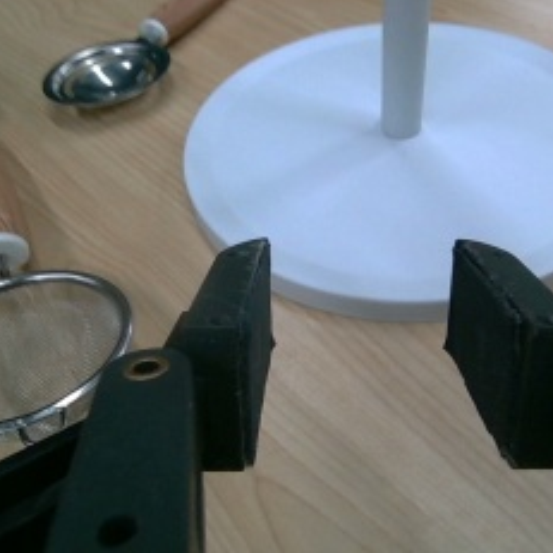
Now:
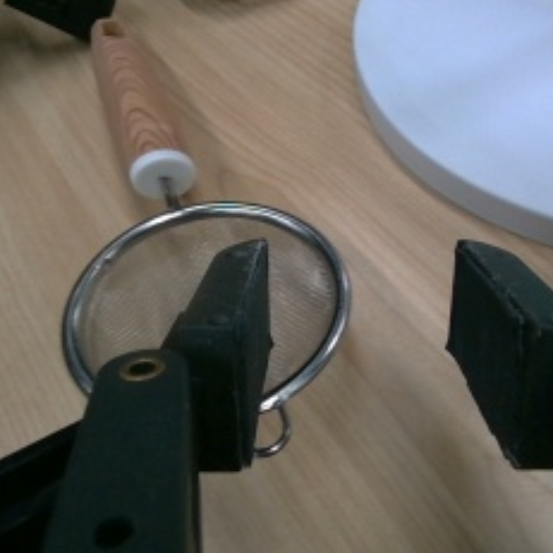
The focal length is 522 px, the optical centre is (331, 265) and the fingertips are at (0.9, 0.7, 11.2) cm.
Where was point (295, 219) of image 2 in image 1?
[105, 282]
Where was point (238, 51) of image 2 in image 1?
[94, 162]
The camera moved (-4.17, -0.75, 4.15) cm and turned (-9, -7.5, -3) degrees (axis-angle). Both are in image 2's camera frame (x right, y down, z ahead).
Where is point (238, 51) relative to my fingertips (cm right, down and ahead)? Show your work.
Match in image 1: (94, 162)
Lens distortion: small
With the camera's turn undone = (94, 162) rotated by (9, 7.5, 3) degrees = (171, 70)
Shift in x = 171 − 238 = -67 px
Pixels from centre = 171 − 331 = -160 px
Depth = (focal length × move right − pixels from centre × move ahead) / shift = (522 × (-4.17) − (-160) × 4.15) / (-67) = (-2176.74 − (-664)) / (-67) = -1512.74 / (-67) = 22.6 cm
Right of the camera = (x − centre x) × depth / focal length = (238 − 331) × 22.6 / 522 = -4.0 cm
Down from the camera = (y − centre y) × depth / focal length = (51 − 265) × 22.6 / 522 = -9.3 cm
From the fingertips = (right, down, depth) − fingertips = (-4.0, -9.3, 22.6) − (0.9, 0.7, 11.2) = (-4.9, -10.0, 11.4) cm
Between the fingers? no
